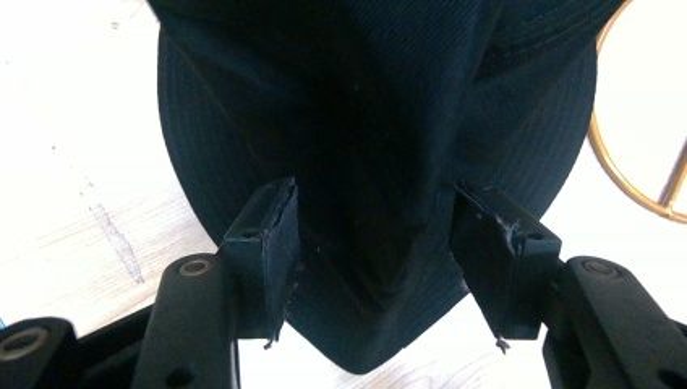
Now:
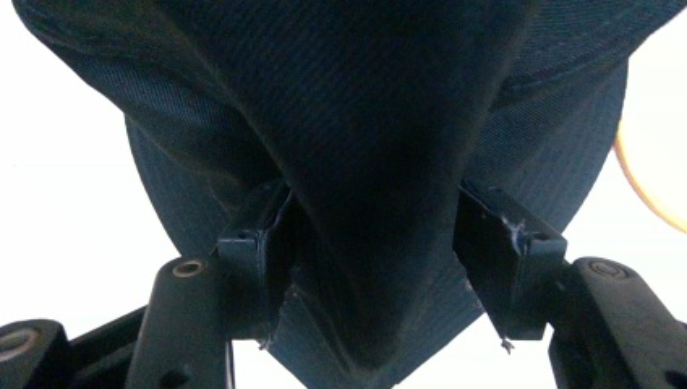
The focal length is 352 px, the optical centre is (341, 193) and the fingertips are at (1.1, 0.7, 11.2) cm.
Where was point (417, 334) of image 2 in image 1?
[408, 312]
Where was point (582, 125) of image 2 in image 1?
[561, 101]
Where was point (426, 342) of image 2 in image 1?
[418, 318]
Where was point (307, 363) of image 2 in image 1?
[322, 334]
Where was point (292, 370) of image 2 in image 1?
[310, 340]
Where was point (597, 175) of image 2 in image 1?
[575, 155]
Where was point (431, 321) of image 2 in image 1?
[422, 299]
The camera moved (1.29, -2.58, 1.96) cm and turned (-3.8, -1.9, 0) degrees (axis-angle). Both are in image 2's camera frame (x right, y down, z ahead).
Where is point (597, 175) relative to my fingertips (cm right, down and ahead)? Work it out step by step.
Match in image 1: (575, 155)
Lens distortion: small
Without the rotation = (575, 155) rotated by (3.8, 1.9, 0) degrees = (595, 130)
Disparity in y = 130 - 175 = -45 px
Pixels from centre = 130 - 193 = -63 px
Depth = (focal length * move down - pixels from centre * move ahead) / disparity = (352 * (-2.58) - (-63) * 1.96) / (-45) = (-908.16 - (-123.48)) / (-45) = -784.68 / (-45) = 17.4 cm
Right of the camera = (x - centre x) * depth / focal length = (597 - 341) * 17.4 / 352 = 12.7 cm
Down from the camera = (y - centre y) * depth / focal length = (175 - 193) * 17.4 / 352 = -0.9 cm
From the fingertips = (right, down, depth) - fingertips = (12.7, -0.9, 17.4) - (1.1, 0.7, 11.2) = (11.6, -1.6, 6.2) cm
Between the fingers? no
